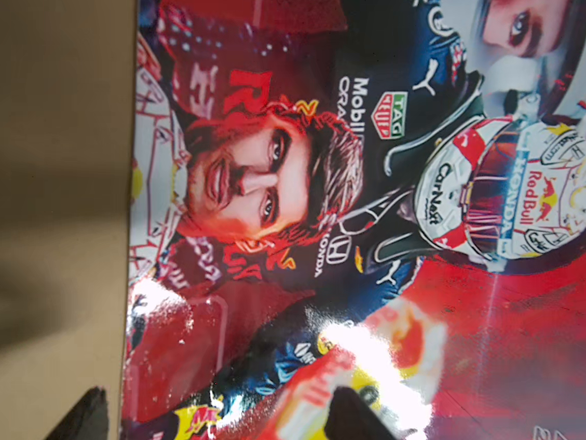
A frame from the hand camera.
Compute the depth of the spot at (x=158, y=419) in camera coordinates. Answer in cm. roughly 13.3cm
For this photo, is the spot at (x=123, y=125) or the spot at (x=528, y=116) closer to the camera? the spot at (x=123, y=125)
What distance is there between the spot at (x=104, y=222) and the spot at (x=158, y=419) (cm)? roughly 8.1cm
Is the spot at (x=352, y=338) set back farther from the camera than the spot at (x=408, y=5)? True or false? true
